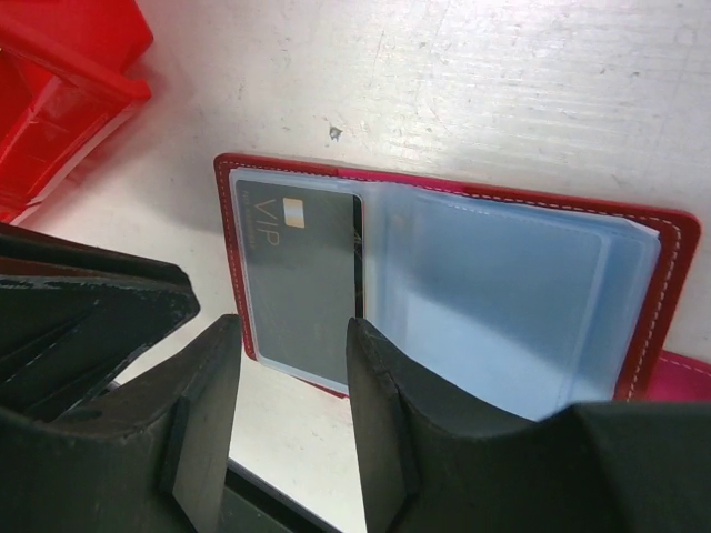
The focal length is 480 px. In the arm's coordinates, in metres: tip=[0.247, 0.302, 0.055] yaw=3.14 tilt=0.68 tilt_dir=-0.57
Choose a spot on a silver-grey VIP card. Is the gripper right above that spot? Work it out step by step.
Silver-grey VIP card: at (300, 222)
Spot straight below the gripper: (355, 270)
Offset right in the picture ~ -0.024 m
Offset up in the picture ~ 0.012 m
Picture right, in the arm's axes = (cos(yaw), sin(yaw)) = (cos(3.14), sin(3.14)) = (-1.000, 0.002)
Picture up, in the arm's axes = (-sin(yaw), cos(yaw)) = (-0.002, -1.000)
Move = offset right * picture right + offset up * picture up = -0.024 * (-1.000, 0.002) + 0.012 * (-0.002, -1.000) = (0.024, -0.012) m
New position = tip + move = (0.247, 0.302) + (0.024, -0.012) = (0.271, 0.290) m
Distance to move = sqrt(0.024**2 + (-0.012)**2) = 0.027 m
Lined up (within 0.02 m)? 0.027 >= 0.02, so no
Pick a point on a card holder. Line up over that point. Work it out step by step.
Card holder: at (519, 288)
Spot straight below the gripper: (355, 270)
Offset right in the picture ~ 0.056 m
Offset up in the picture ~ 0.013 m (as if seen from straight overhead; perspective puts the point's pixel below the landing spot)
Picture right, in the arm's axes = (cos(yaw), sin(yaw)) = (cos(3.14), sin(3.14)) = (-1.000, 0.002)
Picture up, in the arm's axes = (-sin(yaw), cos(yaw)) = (-0.002, -1.000)
Move = offset right * picture right + offset up * picture up = 0.056 * (-1.000, 0.002) + 0.013 * (-0.002, -1.000) = (-0.056, -0.013) m
New position = tip + move = (0.247, 0.302) + (-0.056, -0.013) = (0.191, 0.289) m
Distance to move = sqrt((-0.056)**2 + (-0.013)**2) = 0.057 m
Already lined up (within 0.02 m)? 0.057 >= 0.02, so no
